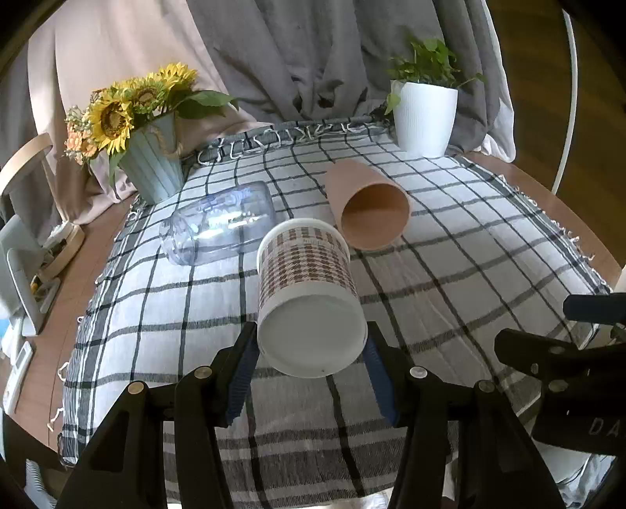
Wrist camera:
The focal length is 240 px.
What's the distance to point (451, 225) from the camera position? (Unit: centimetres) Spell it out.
twenty-six centimetres

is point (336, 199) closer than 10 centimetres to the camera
nope

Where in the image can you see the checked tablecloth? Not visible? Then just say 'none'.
(470, 274)

